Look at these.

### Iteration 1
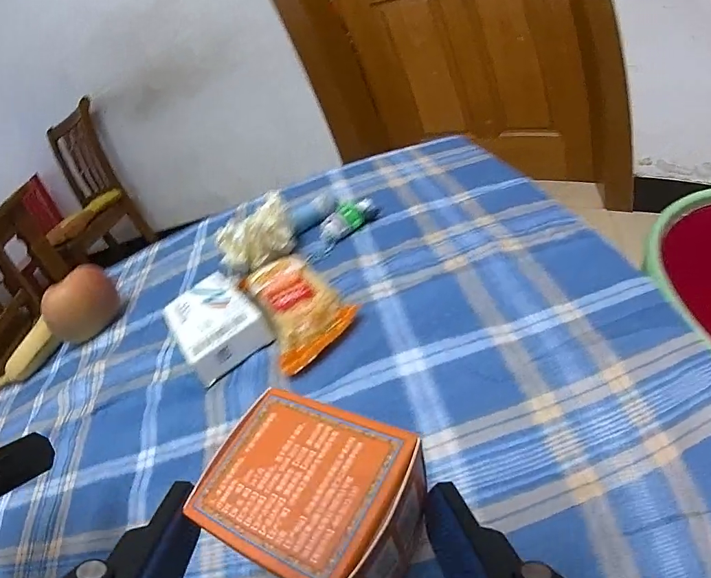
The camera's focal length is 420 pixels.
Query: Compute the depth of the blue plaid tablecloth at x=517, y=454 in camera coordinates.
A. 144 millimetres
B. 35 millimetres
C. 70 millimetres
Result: A
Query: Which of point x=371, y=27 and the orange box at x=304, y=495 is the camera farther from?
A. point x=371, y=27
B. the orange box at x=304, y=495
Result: A
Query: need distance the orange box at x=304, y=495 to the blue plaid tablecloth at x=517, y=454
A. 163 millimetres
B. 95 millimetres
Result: B
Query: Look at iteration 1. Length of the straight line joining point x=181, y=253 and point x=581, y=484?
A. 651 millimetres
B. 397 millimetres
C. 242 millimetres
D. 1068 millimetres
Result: B

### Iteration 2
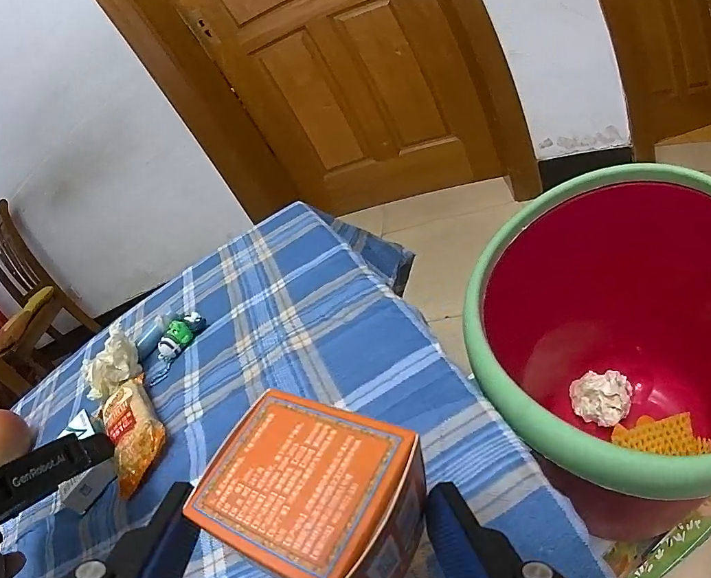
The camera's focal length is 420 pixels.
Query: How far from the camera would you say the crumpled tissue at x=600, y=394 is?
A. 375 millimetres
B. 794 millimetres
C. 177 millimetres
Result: A
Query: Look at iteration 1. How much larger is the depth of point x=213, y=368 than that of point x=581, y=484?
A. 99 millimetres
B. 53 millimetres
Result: A
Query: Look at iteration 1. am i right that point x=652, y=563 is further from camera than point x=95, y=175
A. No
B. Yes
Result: A
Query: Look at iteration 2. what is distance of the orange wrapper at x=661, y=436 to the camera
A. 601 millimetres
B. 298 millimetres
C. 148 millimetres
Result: B
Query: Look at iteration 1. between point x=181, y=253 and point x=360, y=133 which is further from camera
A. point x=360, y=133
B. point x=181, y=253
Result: A
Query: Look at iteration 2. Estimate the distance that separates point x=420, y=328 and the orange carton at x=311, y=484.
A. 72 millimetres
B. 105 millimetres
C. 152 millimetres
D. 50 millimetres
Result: C
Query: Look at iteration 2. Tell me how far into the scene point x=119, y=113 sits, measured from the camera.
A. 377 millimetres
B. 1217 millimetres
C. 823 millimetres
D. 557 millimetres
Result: B
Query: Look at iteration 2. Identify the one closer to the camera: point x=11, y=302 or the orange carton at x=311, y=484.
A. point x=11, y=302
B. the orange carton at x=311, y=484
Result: B
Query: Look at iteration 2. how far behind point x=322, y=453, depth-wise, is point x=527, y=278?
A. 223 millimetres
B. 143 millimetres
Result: A
